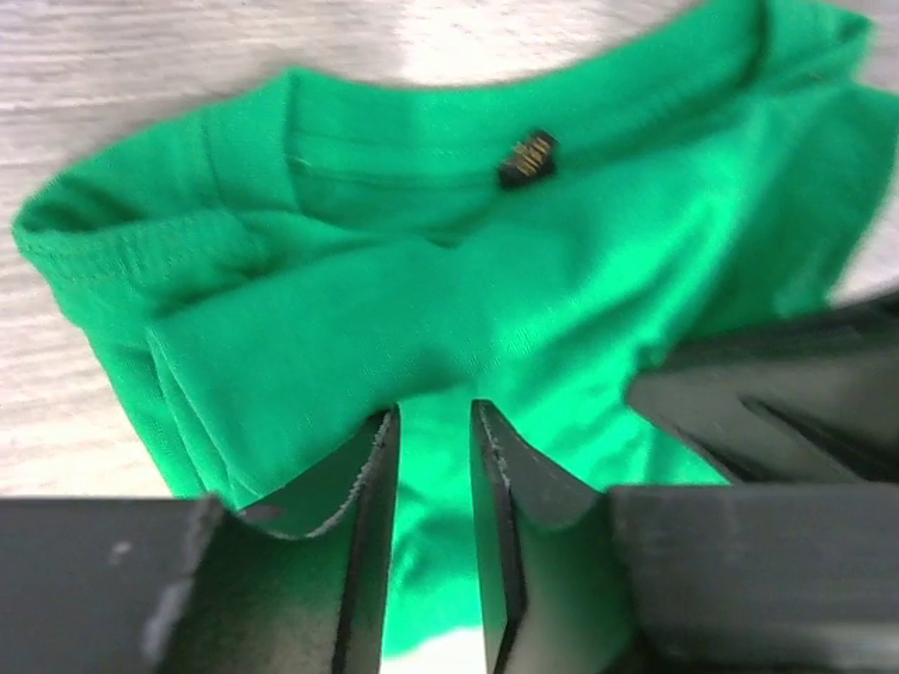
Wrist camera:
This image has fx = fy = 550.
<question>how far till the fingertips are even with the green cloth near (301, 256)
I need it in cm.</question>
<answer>2.6 cm</answer>
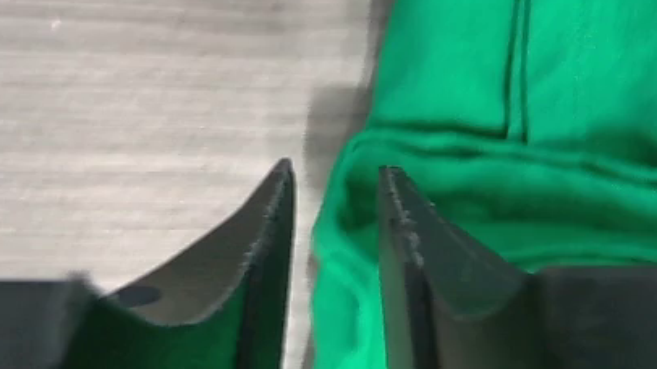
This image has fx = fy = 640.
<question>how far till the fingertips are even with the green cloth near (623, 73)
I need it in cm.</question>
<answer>4.5 cm</answer>
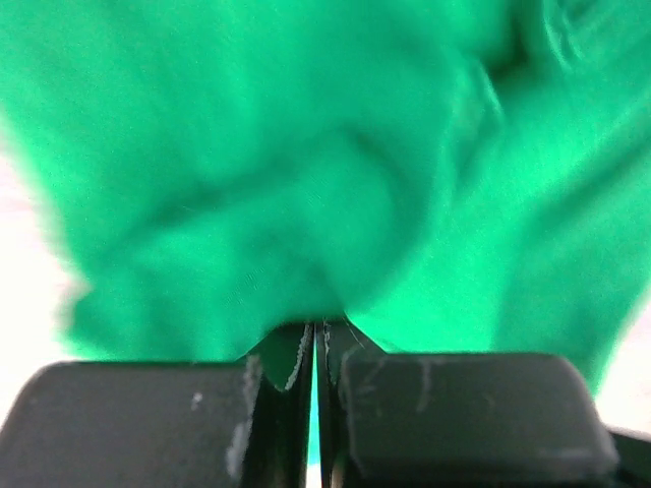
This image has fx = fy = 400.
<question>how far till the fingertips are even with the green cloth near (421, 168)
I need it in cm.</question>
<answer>1.5 cm</answer>
